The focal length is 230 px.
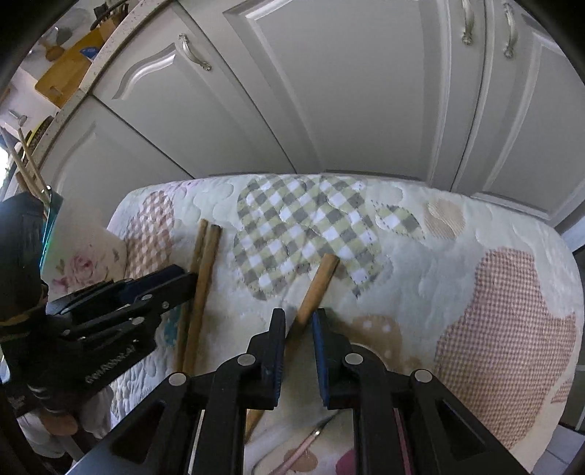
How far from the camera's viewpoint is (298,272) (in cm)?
13.6

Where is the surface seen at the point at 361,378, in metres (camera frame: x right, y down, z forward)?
(0.022, 0.040, 0.065)

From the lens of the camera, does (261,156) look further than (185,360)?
Yes

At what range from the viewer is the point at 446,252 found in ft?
0.348

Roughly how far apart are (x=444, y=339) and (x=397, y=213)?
0.253 feet

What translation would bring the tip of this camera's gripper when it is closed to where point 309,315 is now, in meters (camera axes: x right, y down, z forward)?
(0.007, -0.005, -0.005)

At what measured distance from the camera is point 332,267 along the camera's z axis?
0.414 ft

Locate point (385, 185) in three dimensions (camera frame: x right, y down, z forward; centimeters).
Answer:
(5.8, -4.7, 13.1)

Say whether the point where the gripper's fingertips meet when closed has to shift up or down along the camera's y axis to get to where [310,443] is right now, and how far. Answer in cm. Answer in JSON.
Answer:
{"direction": "down", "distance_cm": 7.3}

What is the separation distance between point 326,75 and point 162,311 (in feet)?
1.348

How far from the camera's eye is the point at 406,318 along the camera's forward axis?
0.349 ft

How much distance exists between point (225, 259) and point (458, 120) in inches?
17.69

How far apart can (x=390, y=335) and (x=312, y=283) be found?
5.3cm

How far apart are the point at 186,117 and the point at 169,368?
22.93 inches

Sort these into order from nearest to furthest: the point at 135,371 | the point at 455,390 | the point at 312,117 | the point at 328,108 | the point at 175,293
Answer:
1. the point at 455,390
2. the point at 175,293
3. the point at 135,371
4. the point at 328,108
5. the point at 312,117

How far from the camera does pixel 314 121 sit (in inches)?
16.35

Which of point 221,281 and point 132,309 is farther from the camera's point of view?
point 221,281

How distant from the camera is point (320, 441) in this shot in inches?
3.93

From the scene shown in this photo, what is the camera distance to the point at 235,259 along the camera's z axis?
0.156 m

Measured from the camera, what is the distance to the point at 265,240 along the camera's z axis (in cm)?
15.0

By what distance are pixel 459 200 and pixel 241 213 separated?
0.153m

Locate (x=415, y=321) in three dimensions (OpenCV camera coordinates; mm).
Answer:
(64, 33, 104)

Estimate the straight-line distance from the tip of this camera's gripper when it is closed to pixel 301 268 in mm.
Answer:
32

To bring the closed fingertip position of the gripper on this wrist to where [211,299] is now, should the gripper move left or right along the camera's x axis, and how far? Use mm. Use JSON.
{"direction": "left", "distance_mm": 62}

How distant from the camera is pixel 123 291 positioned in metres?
0.134

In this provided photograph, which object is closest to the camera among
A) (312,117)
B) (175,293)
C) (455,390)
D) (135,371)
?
(455,390)

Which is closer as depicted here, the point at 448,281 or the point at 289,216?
the point at 448,281
